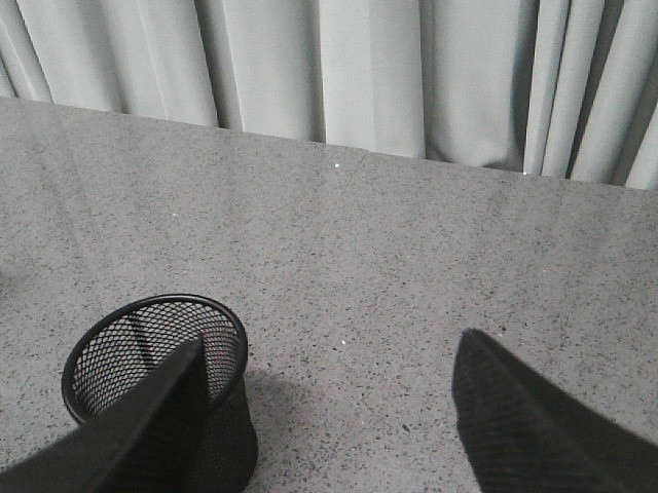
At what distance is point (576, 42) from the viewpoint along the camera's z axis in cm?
50.0

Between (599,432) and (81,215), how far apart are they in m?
0.539

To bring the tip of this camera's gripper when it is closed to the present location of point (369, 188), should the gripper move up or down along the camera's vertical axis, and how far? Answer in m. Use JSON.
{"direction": "up", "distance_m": 0.084}

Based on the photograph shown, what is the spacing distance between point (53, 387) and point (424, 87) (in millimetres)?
477

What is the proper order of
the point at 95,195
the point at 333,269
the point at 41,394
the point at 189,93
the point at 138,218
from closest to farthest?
the point at 41,394, the point at 333,269, the point at 138,218, the point at 95,195, the point at 189,93

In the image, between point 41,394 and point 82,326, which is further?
point 82,326

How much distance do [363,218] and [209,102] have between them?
31.4 centimetres

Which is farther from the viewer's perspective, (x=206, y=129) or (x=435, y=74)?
(x=206, y=129)

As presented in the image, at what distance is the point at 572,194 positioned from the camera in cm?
54.3

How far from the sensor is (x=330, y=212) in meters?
0.523

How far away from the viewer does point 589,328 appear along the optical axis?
1.293 feet

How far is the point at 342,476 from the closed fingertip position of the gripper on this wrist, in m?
0.216

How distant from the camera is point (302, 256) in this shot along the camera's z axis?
465 mm

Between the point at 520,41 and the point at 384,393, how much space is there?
0.390 m

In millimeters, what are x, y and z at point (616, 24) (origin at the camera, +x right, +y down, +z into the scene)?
(272, -203, 488)

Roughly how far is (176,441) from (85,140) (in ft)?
2.148

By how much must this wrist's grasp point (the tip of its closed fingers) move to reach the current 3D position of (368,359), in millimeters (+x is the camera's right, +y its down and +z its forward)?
(25, 60, 253)

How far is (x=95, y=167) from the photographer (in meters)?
0.599

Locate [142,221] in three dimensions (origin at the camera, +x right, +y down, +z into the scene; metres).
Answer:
(-0.193, -0.014, 0.512)

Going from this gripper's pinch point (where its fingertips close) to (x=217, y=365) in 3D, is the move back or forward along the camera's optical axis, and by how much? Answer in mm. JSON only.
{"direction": "forward", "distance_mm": 180}

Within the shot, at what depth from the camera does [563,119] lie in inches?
21.58

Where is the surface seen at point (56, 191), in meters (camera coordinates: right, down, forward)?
(-0.304, -0.048, 0.557)

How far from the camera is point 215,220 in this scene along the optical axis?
0.513m

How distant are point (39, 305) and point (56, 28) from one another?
0.450 metres

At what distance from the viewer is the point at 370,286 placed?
434mm

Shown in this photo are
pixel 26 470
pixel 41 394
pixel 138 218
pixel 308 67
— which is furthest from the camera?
pixel 308 67

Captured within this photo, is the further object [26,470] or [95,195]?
[95,195]
